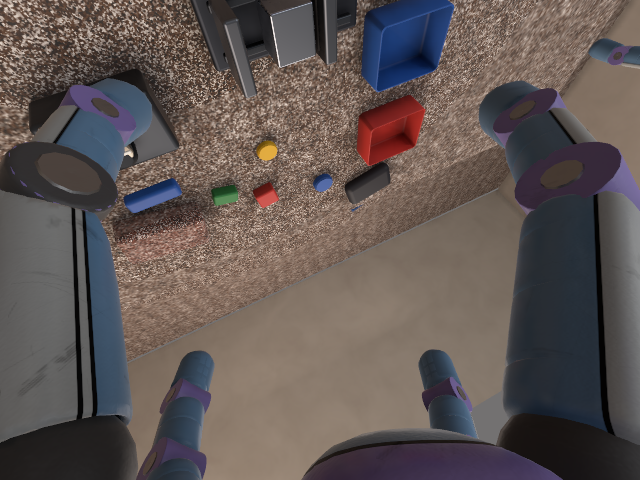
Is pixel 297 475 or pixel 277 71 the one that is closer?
pixel 277 71

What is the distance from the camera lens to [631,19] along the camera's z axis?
2046mm

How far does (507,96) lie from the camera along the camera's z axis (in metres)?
0.116

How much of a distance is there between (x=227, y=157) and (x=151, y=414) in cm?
308.2

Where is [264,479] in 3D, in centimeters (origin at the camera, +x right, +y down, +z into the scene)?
(-44.4, 191.4, 253.2)

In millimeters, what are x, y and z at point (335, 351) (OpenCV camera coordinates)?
(145, 1044, 2966)

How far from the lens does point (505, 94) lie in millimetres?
117

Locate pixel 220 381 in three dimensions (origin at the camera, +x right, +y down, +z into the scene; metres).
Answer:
(-0.911, 1.295, 2.900)

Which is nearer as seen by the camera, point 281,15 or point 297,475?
point 281,15

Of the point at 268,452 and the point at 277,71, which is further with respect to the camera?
the point at 268,452

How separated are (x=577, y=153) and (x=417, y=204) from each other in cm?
313.0

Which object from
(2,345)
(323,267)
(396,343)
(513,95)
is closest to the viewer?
(2,345)

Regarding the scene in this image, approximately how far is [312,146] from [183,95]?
27.6 cm

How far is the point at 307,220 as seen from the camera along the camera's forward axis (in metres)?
0.900

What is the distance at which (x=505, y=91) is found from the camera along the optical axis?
4.68 inches

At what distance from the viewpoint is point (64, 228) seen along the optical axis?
0.208ft

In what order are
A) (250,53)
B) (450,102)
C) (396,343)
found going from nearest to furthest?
(250,53) → (450,102) → (396,343)

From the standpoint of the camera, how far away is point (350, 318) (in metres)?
3.105

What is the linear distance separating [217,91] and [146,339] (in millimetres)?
2911

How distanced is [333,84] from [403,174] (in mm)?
433

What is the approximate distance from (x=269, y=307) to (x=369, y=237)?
1.232m

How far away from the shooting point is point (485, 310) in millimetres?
3065

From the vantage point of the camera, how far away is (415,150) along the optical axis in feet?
2.817
